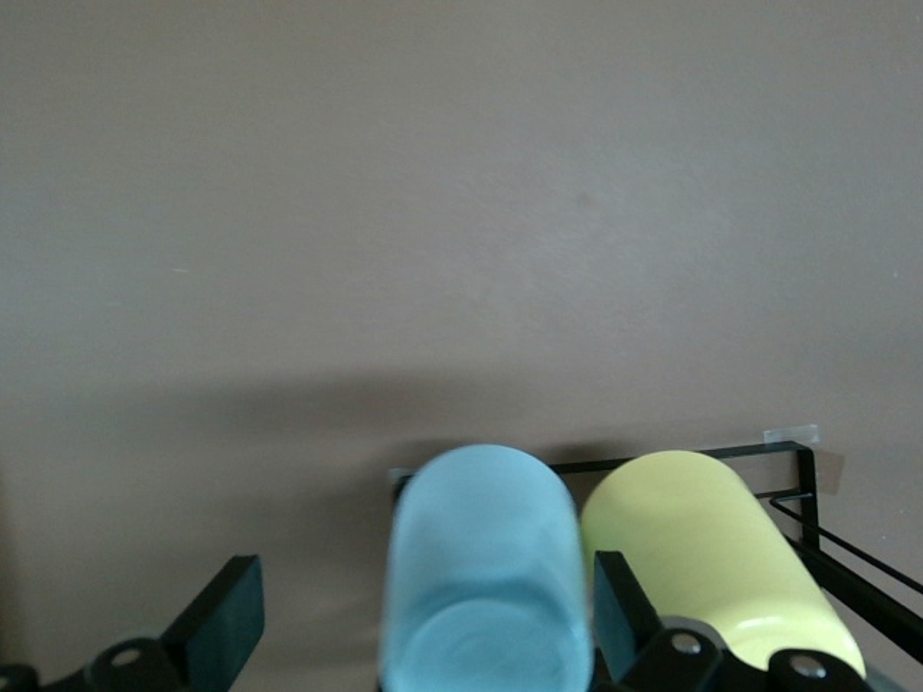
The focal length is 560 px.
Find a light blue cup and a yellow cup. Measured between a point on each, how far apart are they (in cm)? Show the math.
Light blue cup: at (483, 568), depth ≈ 16.4 cm
Yellow cup: at (714, 554), depth ≈ 17.5 cm
Offset across the image ≈ 7.3 cm
Depth offset = 17.5 − 16.4 = 1.1 cm
Total distance = √(offset across the image² + depth offset²) = √(7.3² + 1.1²) = 7.4 cm
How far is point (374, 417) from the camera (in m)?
0.309
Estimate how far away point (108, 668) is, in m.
0.100
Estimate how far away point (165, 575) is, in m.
0.314
